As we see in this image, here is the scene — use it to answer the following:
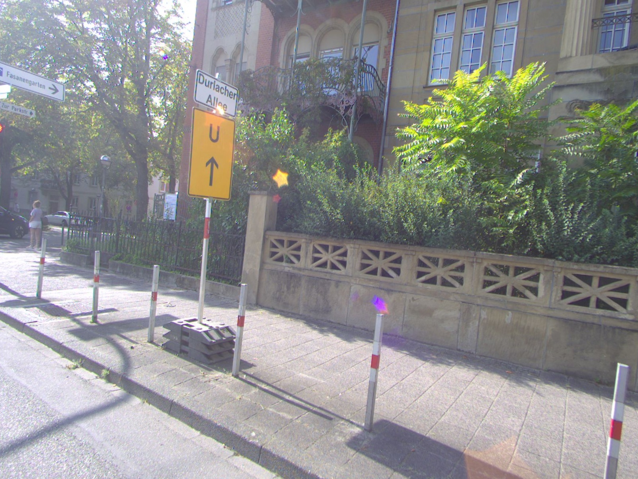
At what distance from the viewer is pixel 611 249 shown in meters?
5.08

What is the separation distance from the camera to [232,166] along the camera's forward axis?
4529mm

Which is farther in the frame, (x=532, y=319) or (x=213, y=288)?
(x=213, y=288)

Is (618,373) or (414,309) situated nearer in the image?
(618,373)

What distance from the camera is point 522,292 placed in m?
5.23

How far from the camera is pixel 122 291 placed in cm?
764

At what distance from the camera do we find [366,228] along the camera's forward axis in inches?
253

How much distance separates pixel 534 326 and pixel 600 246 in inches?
53.5

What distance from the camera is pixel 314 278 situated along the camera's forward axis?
669cm

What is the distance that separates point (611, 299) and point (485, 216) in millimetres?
1897

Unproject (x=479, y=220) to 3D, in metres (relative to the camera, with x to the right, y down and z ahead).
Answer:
(2.42, -0.28, 5.99)

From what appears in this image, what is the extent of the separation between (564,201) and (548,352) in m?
1.89

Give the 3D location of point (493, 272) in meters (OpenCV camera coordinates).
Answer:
(2.62, 0.48, 5.95)

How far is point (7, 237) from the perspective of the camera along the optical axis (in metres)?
17.5

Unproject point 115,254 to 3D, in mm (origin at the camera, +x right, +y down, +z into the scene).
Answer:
(-5023, 344, 9639)

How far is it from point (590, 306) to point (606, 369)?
38.4 inches

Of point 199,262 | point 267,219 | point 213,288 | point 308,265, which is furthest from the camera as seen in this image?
point 199,262

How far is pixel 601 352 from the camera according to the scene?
4744mm

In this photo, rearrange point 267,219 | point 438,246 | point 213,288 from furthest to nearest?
1. point 213,288
2. point 267,219
3. point 438,246

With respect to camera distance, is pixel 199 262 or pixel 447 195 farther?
pixel 199 262

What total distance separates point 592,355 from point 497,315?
43.6 inches

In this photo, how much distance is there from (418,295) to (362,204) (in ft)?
5.51

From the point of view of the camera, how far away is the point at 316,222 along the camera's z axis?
6681 millimetres
